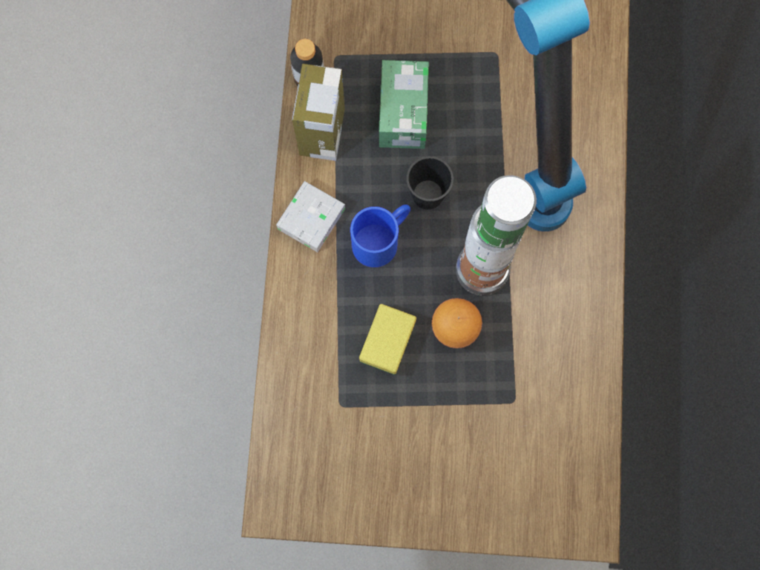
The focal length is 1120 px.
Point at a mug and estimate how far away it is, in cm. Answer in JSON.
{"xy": [376, 234], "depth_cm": 180.0}
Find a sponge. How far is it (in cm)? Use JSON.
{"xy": [387, 339], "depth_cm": 173.4}
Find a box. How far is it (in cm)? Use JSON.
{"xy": [404, 104], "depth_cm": 178.0}
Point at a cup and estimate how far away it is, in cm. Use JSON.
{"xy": [429, 182], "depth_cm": 182.1}
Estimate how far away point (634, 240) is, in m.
2.26
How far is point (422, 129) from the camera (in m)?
1.77
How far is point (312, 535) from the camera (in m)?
1.70
